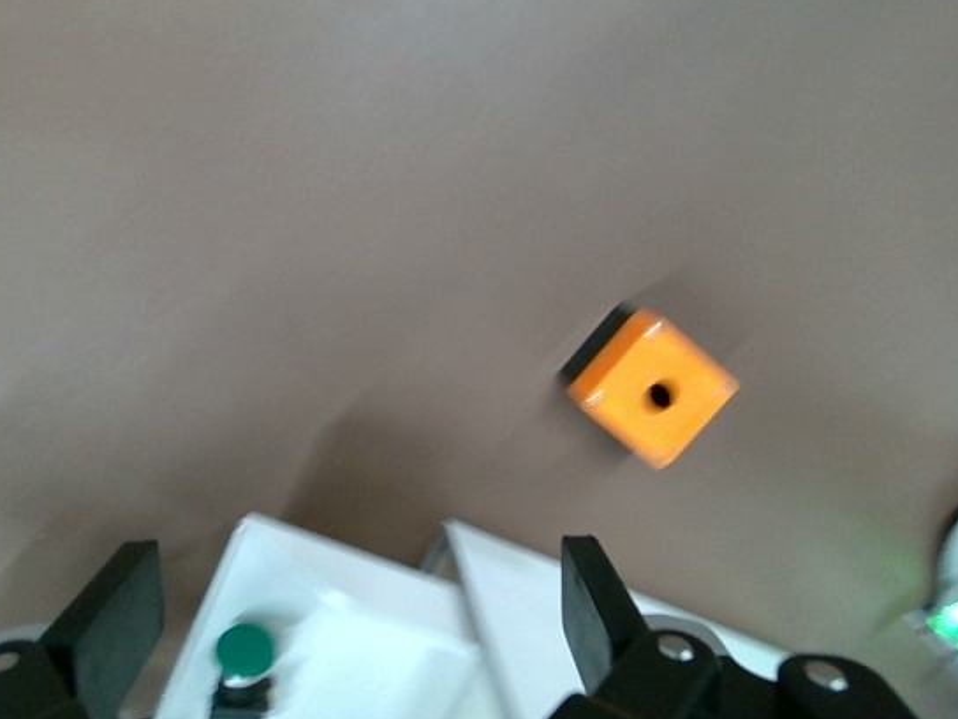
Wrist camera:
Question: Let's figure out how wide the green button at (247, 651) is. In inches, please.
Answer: 1.4 in

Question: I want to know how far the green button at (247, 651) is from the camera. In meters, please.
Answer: 0.429 m

